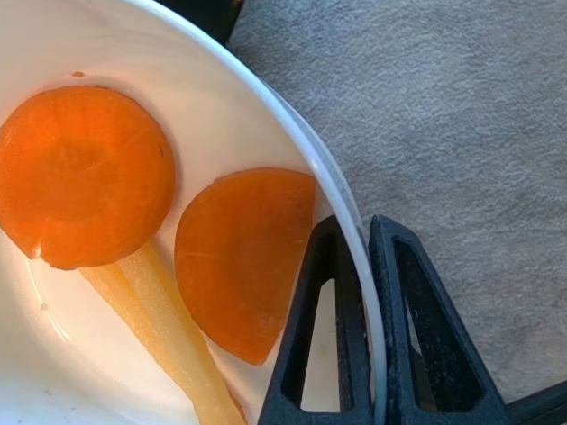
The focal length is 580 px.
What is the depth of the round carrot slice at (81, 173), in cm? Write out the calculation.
Real size ≈ 4.3 cm
Edges: (13, 242), (145, 110)
Apparent size = √((145 - 13)² + (242 - 110)²) = 187 px
Distance from the camera = focal length × real size / apparent size = 580 × 4.3 / 187 = 13.3 cm
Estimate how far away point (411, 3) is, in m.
0.70
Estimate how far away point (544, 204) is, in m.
0.75
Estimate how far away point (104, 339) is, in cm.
15.6
